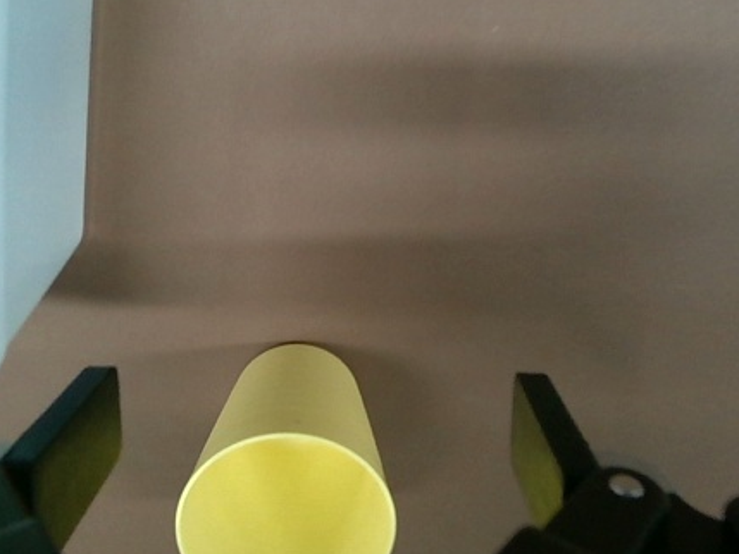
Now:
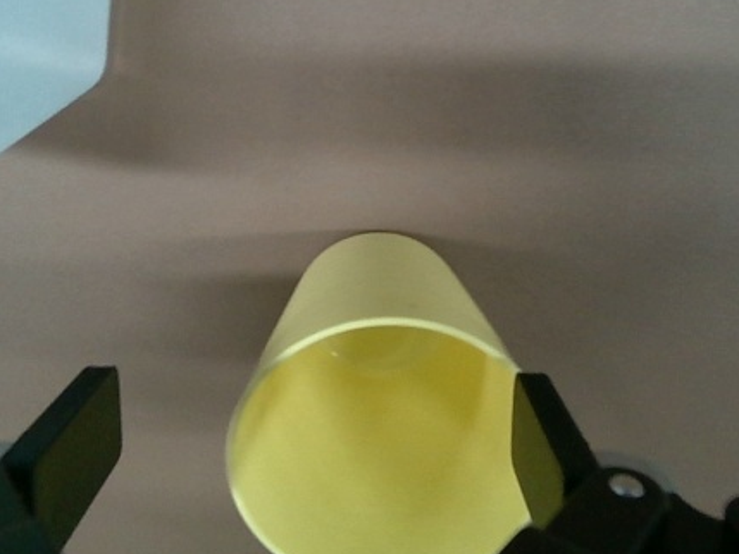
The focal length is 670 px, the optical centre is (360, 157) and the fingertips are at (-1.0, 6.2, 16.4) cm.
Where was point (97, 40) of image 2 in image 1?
[77, 217]
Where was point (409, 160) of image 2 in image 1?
[315, 289]
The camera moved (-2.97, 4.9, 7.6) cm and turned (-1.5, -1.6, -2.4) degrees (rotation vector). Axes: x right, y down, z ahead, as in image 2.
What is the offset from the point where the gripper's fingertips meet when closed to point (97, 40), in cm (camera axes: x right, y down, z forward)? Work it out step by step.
Match in image 1: (77, 217)
Lens distortion: small
Corrected for the turn = (77, 217) rotated by (1.5, 1.6, 2.4) degrees = (97, 187)
Shift in y = 187 − 40 = 147 px
Pixels from centre = 187 − 157 = 30 px
Depth = (focal length × move down − pixels from centre × move ahead) / shift = (670 × 4.9 − 30 × 7.6) / 147 = (3283 − 228) / 147 = 3055 / 147 = 20.8 cm
Right of the camera = (x − centre x) × depth / focal length = (97 − 360) × 20.8 / 670 = -8.2 cm
Down from the camera = (y − centre y) × depth / focal length = (40 − 157) × 20.8 / 670 = -3.6 cm
Offset = (right, down, depth) − fingertips = (-8.2, -3.6, 20.8) − (-1.0, 6.2, 16.4) = (-7.2, -9.8, 4.4) cm
Between the fingers? no
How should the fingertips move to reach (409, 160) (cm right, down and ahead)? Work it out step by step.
Match in image 1: (315, 289)
Lens distortion: small
Corrected for the turn = (315, 289) rotated by (1.5, 1.6, 2.4) degrees = (329, 269)
Shift in y = 269 − 160 = 109 px
Pixels from centre = 269 − 157 = 112 px
Depth = (focal length × move down − pixels from centre × move ahead) / shift = (670 × 4.9 − 112 × 7.6) / 109 = (3283 − 851.2) / 109 = 2431.8 / 109 = 22.3 cm
Right of the camera = (x − centre x) × depth / focal length = (409 − 360) × 22.3 / 670 = 1.6 cm
Down from the camera = (y − centre y) × depth / focal length = (160 − 157) × 22.3 / 670 = 0.1 cm
Offset = (right, down, depth) − fingertips = (1.6, 0.1, 22.3) − (-1.0, 6.2, 16.4) = (2.6, -6.1, 5.9) cm
Between the fingers? no
